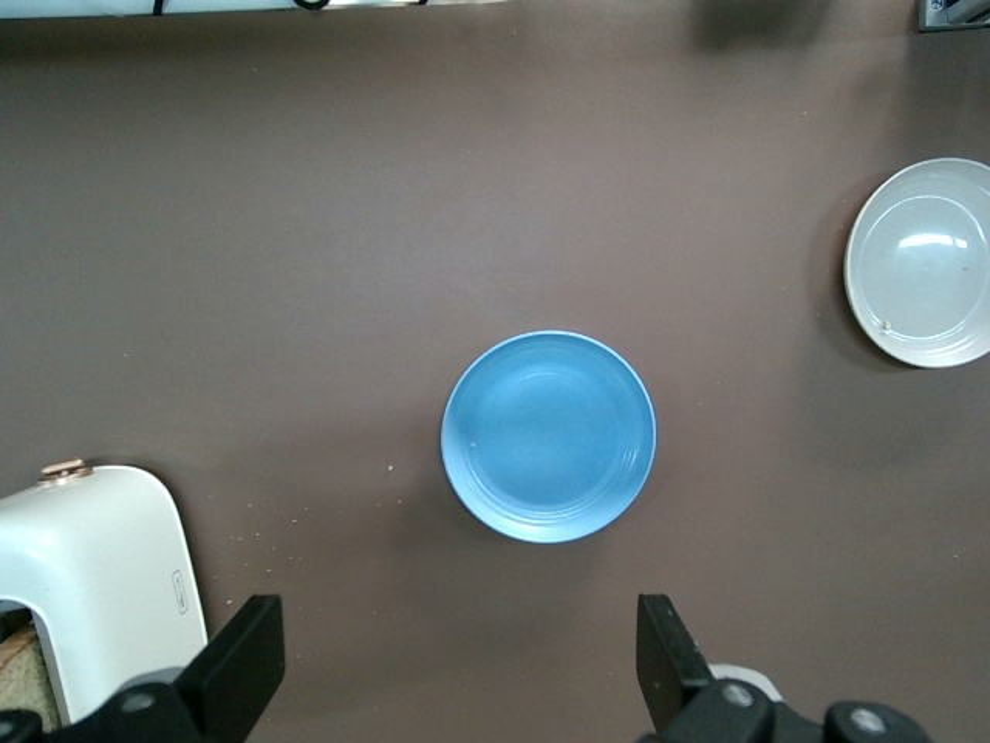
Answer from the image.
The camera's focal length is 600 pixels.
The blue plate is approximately 19.6 centimeters in width.
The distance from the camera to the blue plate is 56.7 centimeters.
